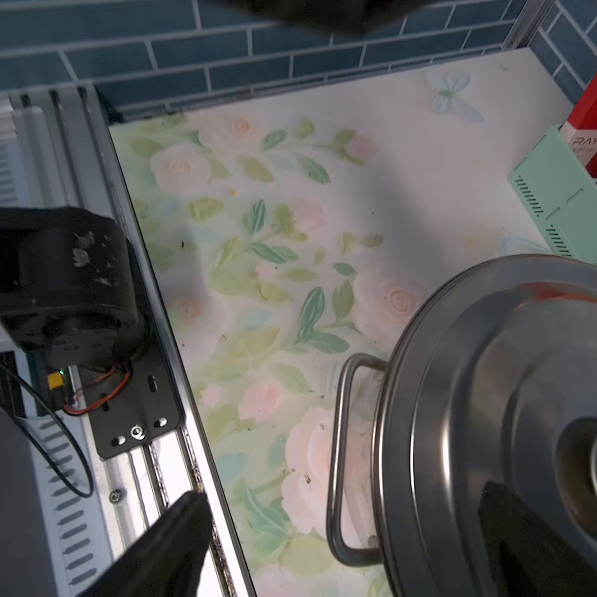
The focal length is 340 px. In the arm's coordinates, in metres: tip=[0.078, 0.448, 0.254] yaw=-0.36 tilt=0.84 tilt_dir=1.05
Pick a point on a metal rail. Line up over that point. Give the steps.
Metal rail: pixel (143, 466)
Going straight down, the gripper lands at: (290, 462)
Offset right in the image ≈ -0.133 m
Offset up in the image ≈ -0.005 m
Image right, in the arm's axes = (cos(yaw), sin(yaw)) = (cos(-0.36), sin(-0.36)) = (0.936, -0.352)
Image up, in the arm's axes = (-sin(yaw), cos(yaw)) = (0.352, 0.936)
Move = offset right × image right + offset up × image up = -0.133 × (0.936, -0.352) + (-0.005) × (0.352, 0.936) = (-0.126, 0.042) m
Target = tip + move = (0.078, 0.448) + (-0.126, 0.042) = (-0.048, 0.490) m
Length of the move = √((-0.126)² + 0.042²) = 0.133 m
Lined up to begin with (within 0.02 m)? 0.133 ≥ 0.02, so no
